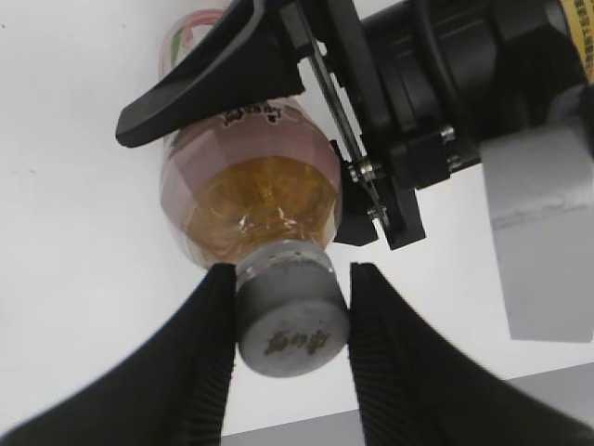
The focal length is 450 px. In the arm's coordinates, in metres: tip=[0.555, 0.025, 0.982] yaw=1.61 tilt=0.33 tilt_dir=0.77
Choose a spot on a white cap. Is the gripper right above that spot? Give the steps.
White cap: at (290, 323)
Spot straight below the gripper: (294, 301)
Gap right in the image ≈ -0.004 m
Gap up in the image ≈ 0.005 m, after correcting for the viewing angle (in raw pixels, the point is below the landing spot)
Image right, in the arm's axes = (cos(yaw), sin(yaw)) = (cos(1.61), sin(1.61)) = (-0.039, 0.999)
Image up, in the arm's axes = (-sin(yaw), cos(yaw)) = (-0.999, -0.039)
Move = gap right × image right + gap up × image up = -0.004 × (-0.039, 0.999) + 0.005 × (-0.999, -0.039) = (-0.005, -0.004) m
New position = tip + move = (0.555, 0.025) + (-0.005, -0.004) = (0.550, 0.021) m
Length of the move = √((-0.005)² + (-0.004)²) = 0.006 m
Lined up (within 0.02 m)? 0.006 < 0.02, so yes
